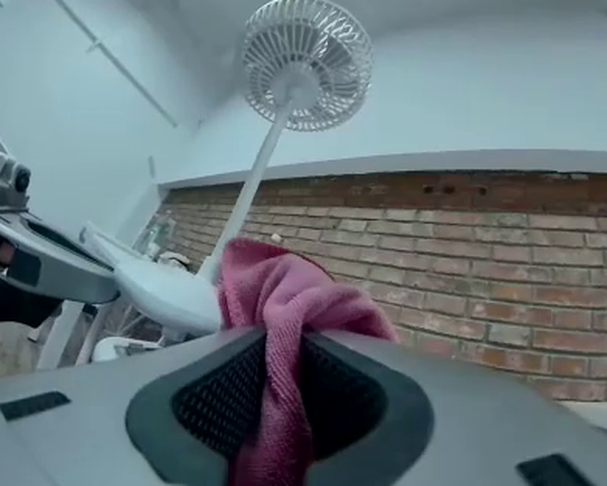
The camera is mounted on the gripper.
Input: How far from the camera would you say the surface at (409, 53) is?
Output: Approx. 112.0 centimetres.
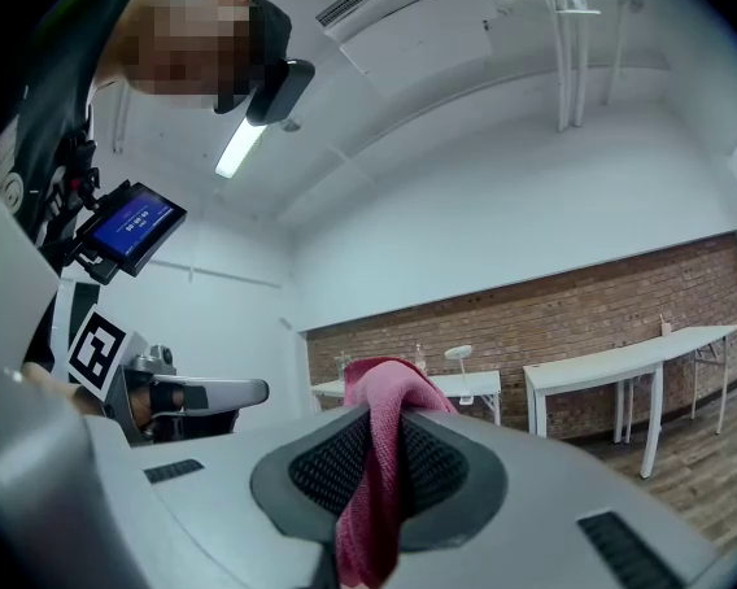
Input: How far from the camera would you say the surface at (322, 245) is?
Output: Approx. 273.1 centimetres.
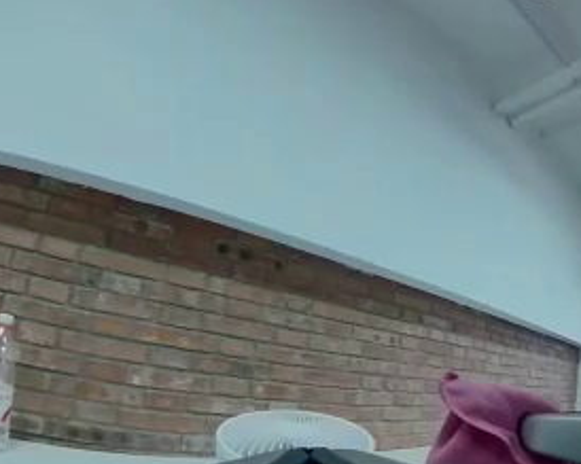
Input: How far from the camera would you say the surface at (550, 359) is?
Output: Approx. 185.8 centimetres.
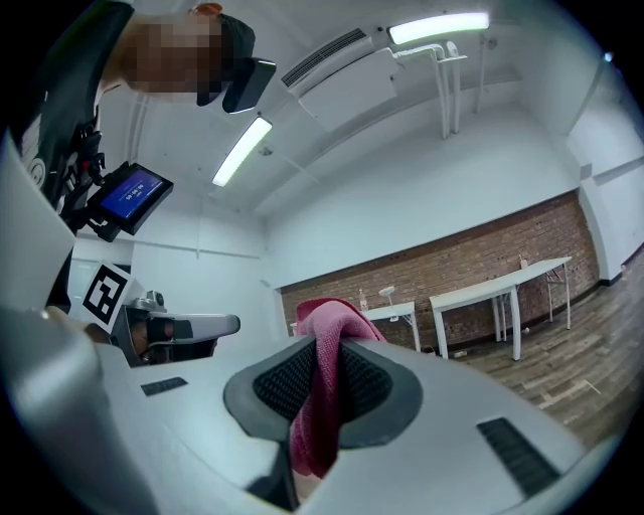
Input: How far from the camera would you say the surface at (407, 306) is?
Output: Approx. 161.8 centimetres.
